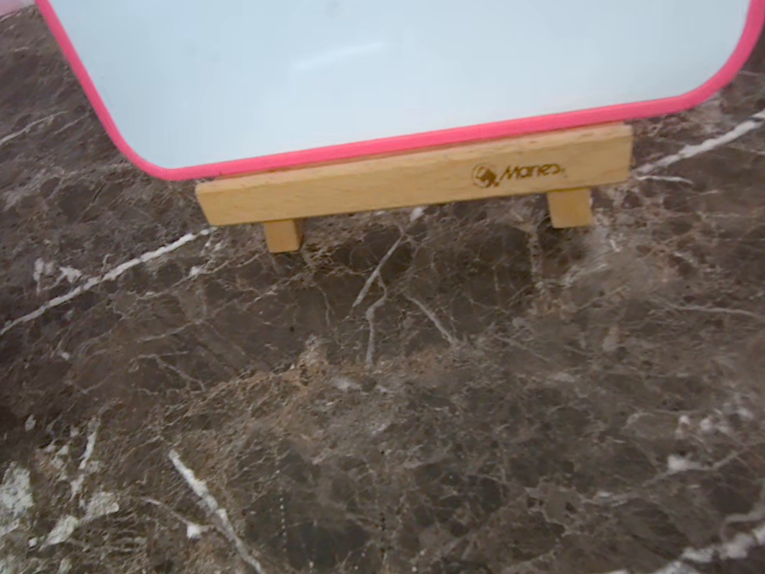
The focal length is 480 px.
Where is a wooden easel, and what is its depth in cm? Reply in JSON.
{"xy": [559, 165], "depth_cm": 19.3}
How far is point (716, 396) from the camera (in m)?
0.202
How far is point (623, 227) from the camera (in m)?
0.237
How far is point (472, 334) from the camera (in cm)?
23.7
